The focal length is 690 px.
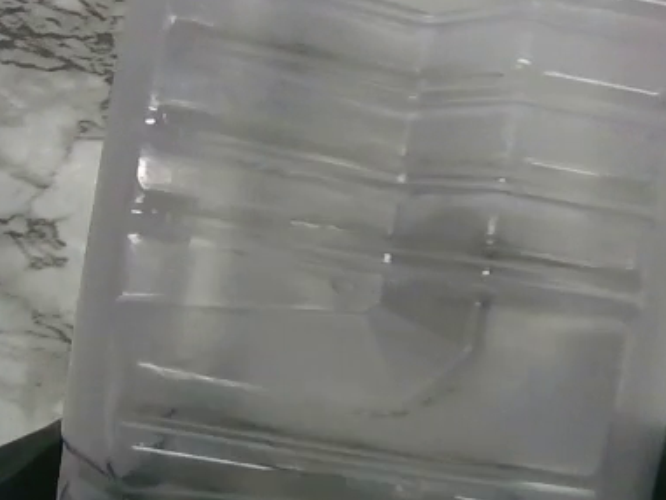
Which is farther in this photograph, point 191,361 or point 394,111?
point 394,111

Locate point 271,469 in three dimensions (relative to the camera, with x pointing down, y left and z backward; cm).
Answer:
(3.4, 0.9, -10.4)

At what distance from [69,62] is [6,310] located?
0.058 meters

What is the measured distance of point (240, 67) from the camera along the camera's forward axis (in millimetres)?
124

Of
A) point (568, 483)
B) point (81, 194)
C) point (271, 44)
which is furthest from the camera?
point (81, 194)

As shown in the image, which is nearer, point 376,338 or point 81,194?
point 376,338

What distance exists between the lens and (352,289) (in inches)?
4.47

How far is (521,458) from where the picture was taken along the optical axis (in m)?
0.103

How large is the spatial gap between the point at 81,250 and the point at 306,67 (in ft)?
0.232

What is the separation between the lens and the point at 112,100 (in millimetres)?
161

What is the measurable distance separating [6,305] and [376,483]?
102 mm

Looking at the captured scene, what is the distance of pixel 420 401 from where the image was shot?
105mm

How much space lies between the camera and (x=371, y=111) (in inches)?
4.96

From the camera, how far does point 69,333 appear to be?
0.160 m

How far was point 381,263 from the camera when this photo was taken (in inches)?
4.55

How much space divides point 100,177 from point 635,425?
0.123m

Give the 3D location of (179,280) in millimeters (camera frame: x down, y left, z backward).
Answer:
(5, 24, -111)

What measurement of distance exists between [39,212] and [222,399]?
81mm

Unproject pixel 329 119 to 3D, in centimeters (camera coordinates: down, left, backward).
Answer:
(-2.3, 0.0, -12.4)

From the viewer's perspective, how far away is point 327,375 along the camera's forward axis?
0.349ft

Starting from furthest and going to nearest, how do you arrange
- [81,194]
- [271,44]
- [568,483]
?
[81,194] → [271,44] → [568,483]

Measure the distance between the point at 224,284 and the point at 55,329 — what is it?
0.068m

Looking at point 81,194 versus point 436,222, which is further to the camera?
point 81,194
